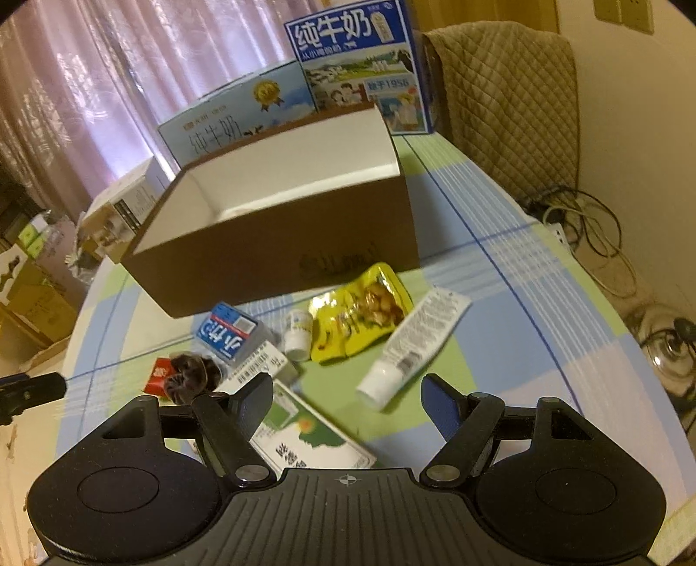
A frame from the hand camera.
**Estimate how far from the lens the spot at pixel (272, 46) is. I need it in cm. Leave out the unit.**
105.8

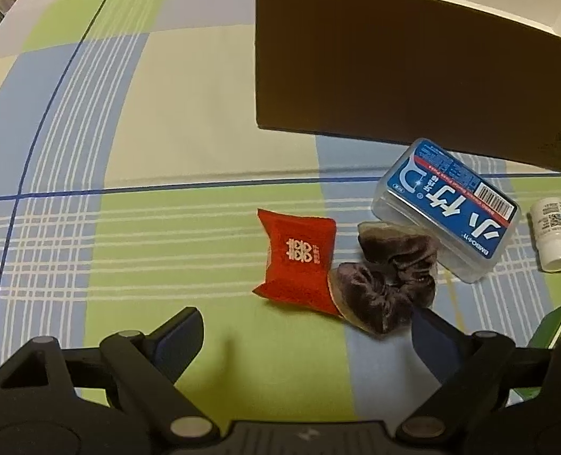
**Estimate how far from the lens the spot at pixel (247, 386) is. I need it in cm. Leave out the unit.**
19.6

